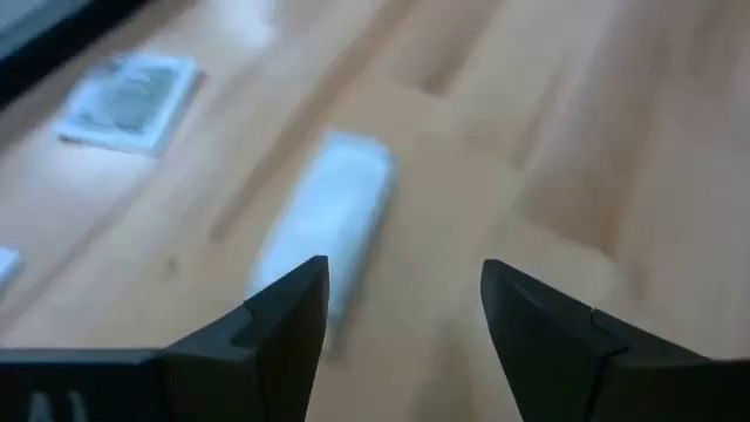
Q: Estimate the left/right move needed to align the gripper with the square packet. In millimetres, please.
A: 132 mm to the left
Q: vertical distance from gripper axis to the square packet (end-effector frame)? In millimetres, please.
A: 46 mm up
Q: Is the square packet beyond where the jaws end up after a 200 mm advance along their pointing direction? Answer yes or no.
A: no
